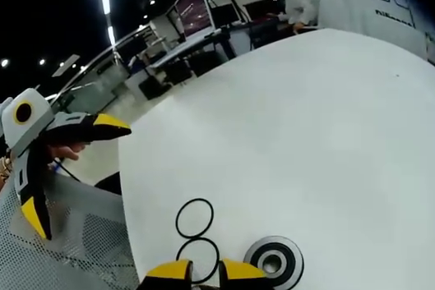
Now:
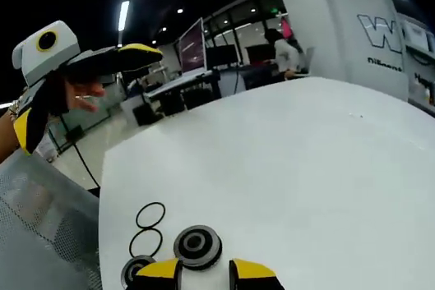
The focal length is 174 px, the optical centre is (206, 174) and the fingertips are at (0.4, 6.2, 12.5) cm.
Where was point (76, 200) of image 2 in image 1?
[95, 205]
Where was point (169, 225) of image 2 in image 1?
[224, 231]
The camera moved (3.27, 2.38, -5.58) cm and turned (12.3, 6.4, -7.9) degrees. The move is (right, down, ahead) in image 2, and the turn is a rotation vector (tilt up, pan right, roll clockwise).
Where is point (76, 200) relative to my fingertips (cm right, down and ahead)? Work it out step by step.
Match in image 1: (95, 205)
Lens distortion: too large to triangulate
Estimated depth ≈ 24.8 cm
Right of the camera ≈ -23.5 cm
Down from the camera ≈ 4.6 cm
Offset = (right, down, depth) - fingertips = (-23.5, 4.6, 24.8) - (0.4, 6.2, 12.5) = (-23.9, -1.6, 12.3) cm
Is that point where the fingertips would close? no
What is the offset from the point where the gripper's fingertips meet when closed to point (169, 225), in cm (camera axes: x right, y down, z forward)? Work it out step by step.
Match in image 1: (224, 231)
Lens distortion: small
Corrected for the turn = (224, 231) rotated by (-12.3, -6.4, 7.9) degrees = (194, 277)
Disparity in y = 277 - 225 = 52 px
Pixels from centre = 277 - 174 = 103 px
Depth = (focal length · move down - pixels from centre · move ahead) / disparity = (174 · 2.38 - 103 · (-5.58)) / 52 = (414.12 - (-574.74)) / 52 = 988.86 / 52 = 19.0 cm
Right of the camera ≈ -4.1 cm
Down from the camera ≈ 5.8 cm
Offset = (right, down, depth) - fingertips = (-4.1, 5.8, 19.0) - (0.4, 6.2, 12.5) = (-4.5, -0.4, 6.5) cm
Is that point where the fingertips would close? no
